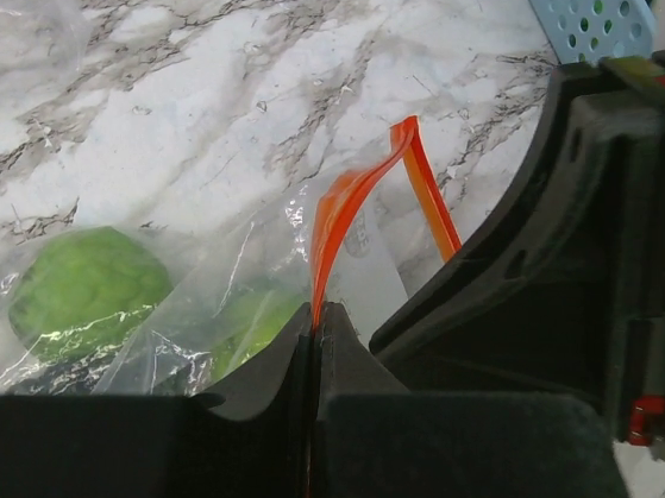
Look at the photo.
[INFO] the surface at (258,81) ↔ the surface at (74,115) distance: 12cm.
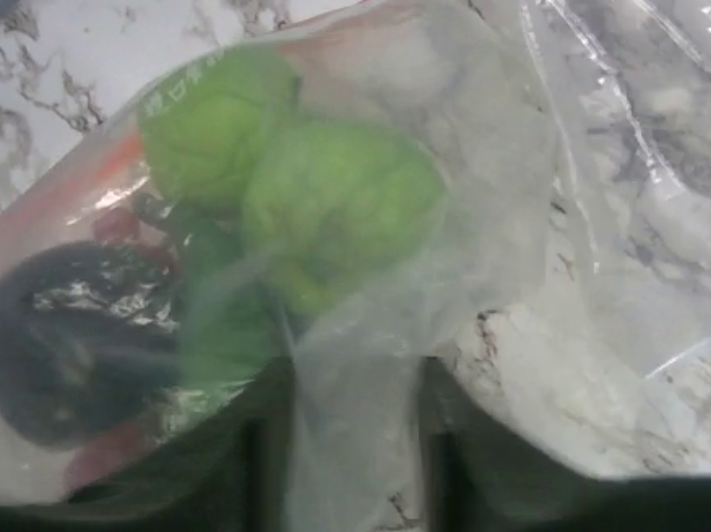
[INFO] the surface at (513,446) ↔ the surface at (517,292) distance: 15cm.
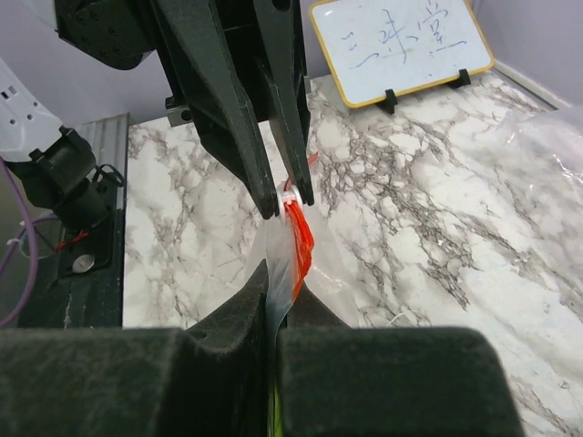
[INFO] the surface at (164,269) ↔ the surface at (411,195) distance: 35cm.
